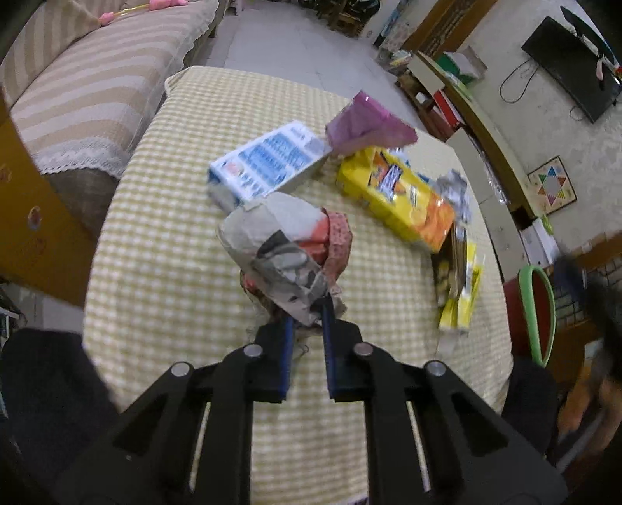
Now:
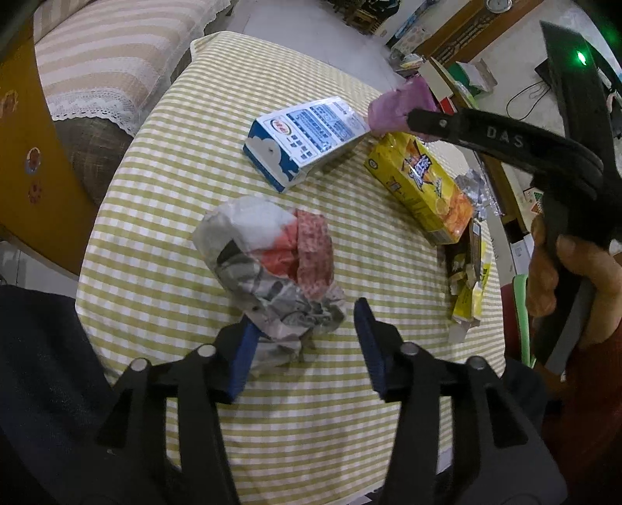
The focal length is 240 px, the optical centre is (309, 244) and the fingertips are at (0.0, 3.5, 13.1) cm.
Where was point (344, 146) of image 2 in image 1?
[303, 172]
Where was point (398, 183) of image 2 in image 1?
[366, 200]
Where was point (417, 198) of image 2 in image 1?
[387, 213]
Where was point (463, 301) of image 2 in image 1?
[449, 310]
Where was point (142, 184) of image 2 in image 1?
[127, 226]
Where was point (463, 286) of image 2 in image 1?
[448, 295]
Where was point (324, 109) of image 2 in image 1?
[280, 138]
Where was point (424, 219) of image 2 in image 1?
[399, 232]
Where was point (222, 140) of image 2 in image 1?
[189, 182]
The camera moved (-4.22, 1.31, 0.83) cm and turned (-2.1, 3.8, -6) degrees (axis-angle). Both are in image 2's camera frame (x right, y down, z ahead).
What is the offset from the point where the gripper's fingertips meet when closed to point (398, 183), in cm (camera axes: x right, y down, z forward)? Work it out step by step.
Same point in image 1: (366, 200)
Lens distortion: too large to triangulate
Estimated depth ≈ 22.0 cm
Right of the camera ≈ 8.7 cm
Down from the camera ≈ -5.9 cm
From the fingertips = (right, down, depth) - fingertips = (8.7, -5.9, 22.0) - (0.0, 3.5, 13.1) = (8.7, -9.4, 8.9) cm
Would the fingertips close on that exact spot? no
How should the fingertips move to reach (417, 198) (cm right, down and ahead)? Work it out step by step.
Same point in image 1: (387, 213)
Lens distortion: too large to triangulate
Estimated depth ≈ 21.8 cm
Right of the camera ≈ 10.7 cm
Down from the camera ≈ -4.5 cm
From the fingertips = (right, down, depth) - fingertips = (10.7, -4.5, 21.8) - (0.0, 3.5, 13.1) = (10.7, -8.0, 8.7) cm
Would the fingertips close on that exact spot? no
